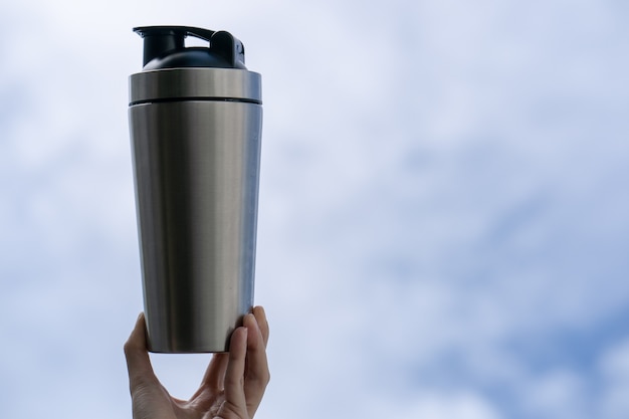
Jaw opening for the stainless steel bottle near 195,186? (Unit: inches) 3 inches
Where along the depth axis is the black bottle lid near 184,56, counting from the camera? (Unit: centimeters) 87 centimeters
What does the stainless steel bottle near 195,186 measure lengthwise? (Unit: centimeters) 22 centimeters
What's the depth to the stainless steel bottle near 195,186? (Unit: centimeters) 86 centimeters
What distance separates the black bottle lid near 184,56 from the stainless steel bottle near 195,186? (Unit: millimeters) 90 millimeters
